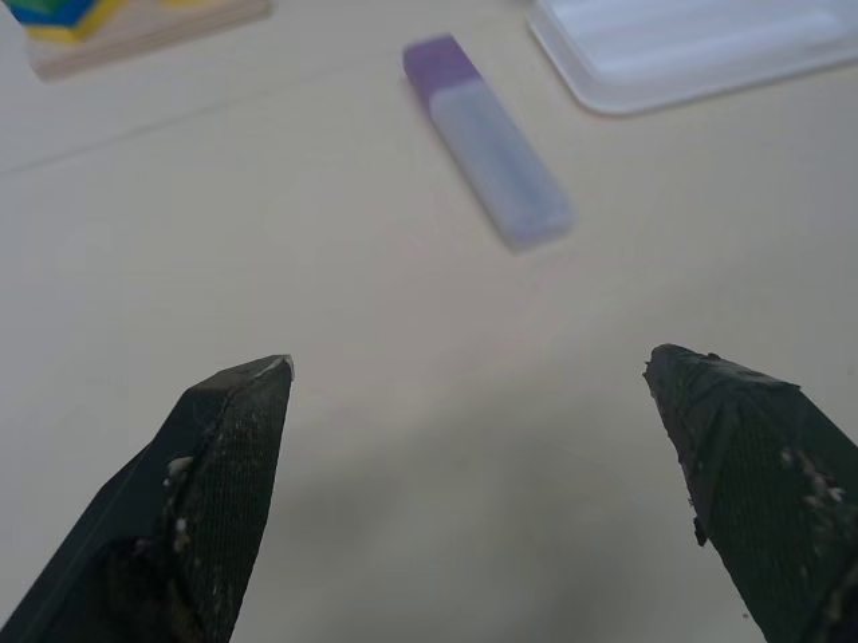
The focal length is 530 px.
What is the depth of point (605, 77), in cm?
22.9
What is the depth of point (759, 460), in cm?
7.0
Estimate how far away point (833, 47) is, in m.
0.229
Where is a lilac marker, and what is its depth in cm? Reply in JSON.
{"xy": [523, 197], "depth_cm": 19.9}
